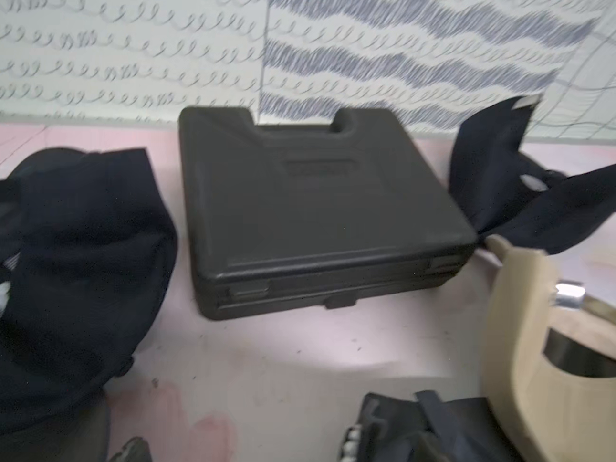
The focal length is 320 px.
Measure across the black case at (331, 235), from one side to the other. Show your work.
True size ~ 15.6 cm
Edge pixels: (321, 125), (339, 306)
Size in the image = sqrt((339 - 321)**2 + (306 - 125)**2) = 182 px
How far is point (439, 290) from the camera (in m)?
0.302
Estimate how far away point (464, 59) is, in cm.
41.1
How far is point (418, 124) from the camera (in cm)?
47.6
